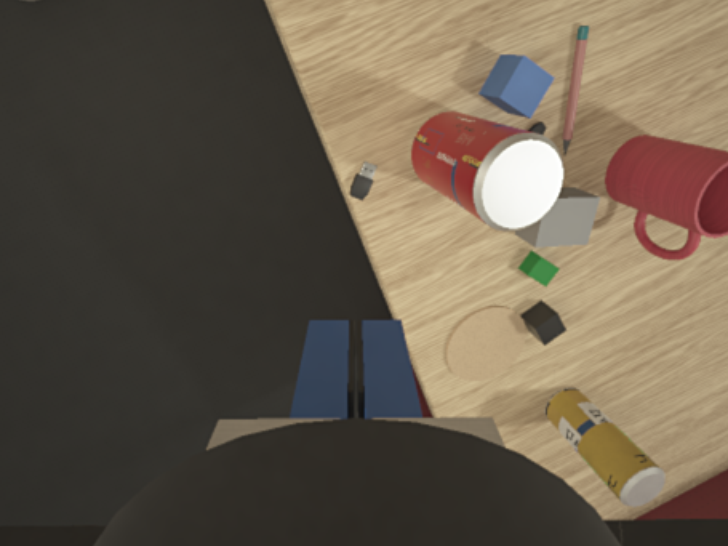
depth of the plug at (362, 181) (m): 0.394
farther object (the coaster at (485, 343) | the cube at (516, 85)): coaster
depth to the spot at pixel (71, 455) (m): 1.261
the pen at (575, 85) depth from viewpoint (m): 0.409
